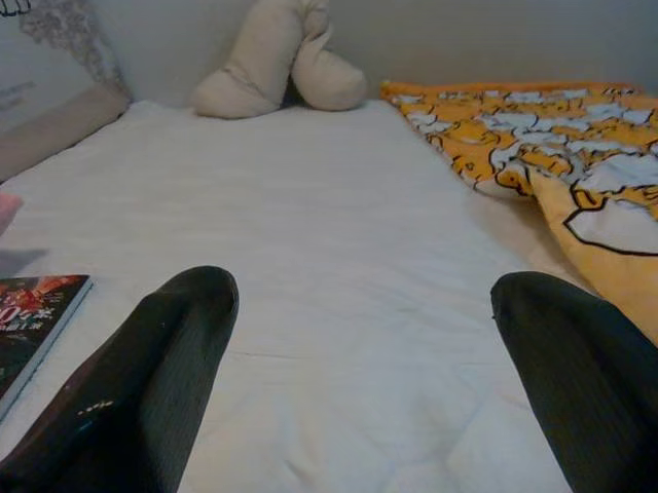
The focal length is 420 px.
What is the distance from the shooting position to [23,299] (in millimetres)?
425

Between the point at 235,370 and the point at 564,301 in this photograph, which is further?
the point at 235,370

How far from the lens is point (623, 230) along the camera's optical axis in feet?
1.48

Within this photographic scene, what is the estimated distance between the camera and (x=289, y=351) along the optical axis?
377 mm

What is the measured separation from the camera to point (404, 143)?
896mm

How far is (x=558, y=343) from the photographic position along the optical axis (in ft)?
0.25

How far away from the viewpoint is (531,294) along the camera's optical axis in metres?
0.09

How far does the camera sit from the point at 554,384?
7.9 cm

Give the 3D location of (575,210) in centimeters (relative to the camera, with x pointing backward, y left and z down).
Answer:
(-49.8, -28.6, -4.5)

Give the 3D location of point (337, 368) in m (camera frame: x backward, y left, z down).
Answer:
(-0.360, -0.004, 0.102)

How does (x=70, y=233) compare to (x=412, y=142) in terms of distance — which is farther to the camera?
(x=412, y=142)

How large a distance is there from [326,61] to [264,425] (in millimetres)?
1001

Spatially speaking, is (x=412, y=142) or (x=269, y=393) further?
(x=412, y=142)

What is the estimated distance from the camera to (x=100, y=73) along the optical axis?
3.696 ft

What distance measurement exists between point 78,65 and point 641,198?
1.22 meters

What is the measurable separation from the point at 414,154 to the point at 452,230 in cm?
30.8

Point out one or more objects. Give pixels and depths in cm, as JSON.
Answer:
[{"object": "red cover art", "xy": [30, 318], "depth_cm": 39.9}]

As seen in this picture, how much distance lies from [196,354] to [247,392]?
28.1 centimetres
